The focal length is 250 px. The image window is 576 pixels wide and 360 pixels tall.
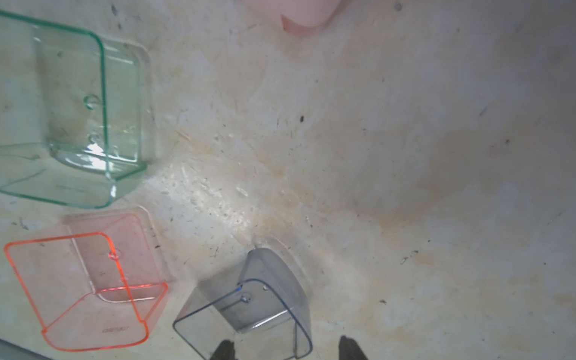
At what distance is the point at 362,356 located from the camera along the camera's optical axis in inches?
3.04

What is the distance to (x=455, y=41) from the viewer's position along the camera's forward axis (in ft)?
0.370

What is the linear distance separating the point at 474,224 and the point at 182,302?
17.8 cm

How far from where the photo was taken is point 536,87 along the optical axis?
0.118 metres

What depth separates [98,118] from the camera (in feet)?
0.401

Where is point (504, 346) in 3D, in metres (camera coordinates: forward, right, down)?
(0.166, 0.151, 0.108)

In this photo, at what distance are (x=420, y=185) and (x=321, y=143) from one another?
0.185 ft

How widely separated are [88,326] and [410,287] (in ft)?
0.692

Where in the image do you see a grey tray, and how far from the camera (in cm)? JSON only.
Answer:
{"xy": [246, 313], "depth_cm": 15.8}

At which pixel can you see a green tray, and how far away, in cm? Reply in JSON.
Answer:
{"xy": [46, 97], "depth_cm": 12.0}

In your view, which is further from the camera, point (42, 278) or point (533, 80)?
point (42, 278)

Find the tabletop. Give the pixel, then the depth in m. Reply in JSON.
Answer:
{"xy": [442, 157], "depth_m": 0.127}

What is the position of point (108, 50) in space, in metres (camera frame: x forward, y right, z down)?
(0.114, -0.077, -0.051)

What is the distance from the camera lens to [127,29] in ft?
0.367

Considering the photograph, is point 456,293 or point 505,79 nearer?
point 505,79

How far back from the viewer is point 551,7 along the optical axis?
10.9 centimetres

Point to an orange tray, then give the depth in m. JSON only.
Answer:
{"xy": [89, 290], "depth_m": 0.152}

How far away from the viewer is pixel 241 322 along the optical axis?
0.528 ft

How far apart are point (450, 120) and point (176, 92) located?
0.129 m

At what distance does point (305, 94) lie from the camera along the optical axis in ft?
0.391
